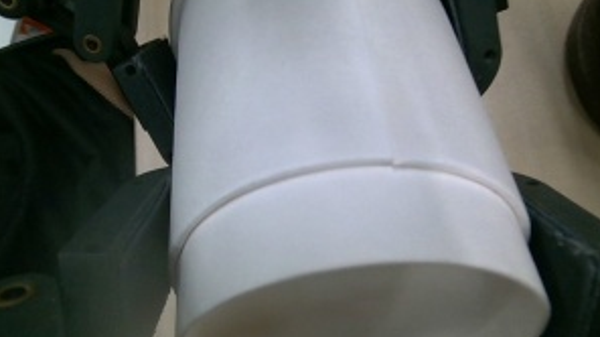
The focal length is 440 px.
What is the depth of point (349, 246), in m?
0.054
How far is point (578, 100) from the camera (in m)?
0.178
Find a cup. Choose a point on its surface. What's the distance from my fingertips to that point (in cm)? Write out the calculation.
Where the fingertips would meet: pixel (323, 193), depth ≈ 11.2 cm
Cup: pixel (337, 108), depth ≈ 6.4 cm
Ahead = object depth − fingertip depth = 6.4 − 11.2 = -4.8 cm
Right of the fingertips ≈ -0.2 cm
Down from the fingertips ≈ -1.5 cm
Total distance = √(ahead² + right² + down²) = √((-4.8)² + (-0.2)² + (-1.5)²) = 5.0 cm
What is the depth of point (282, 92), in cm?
6.7
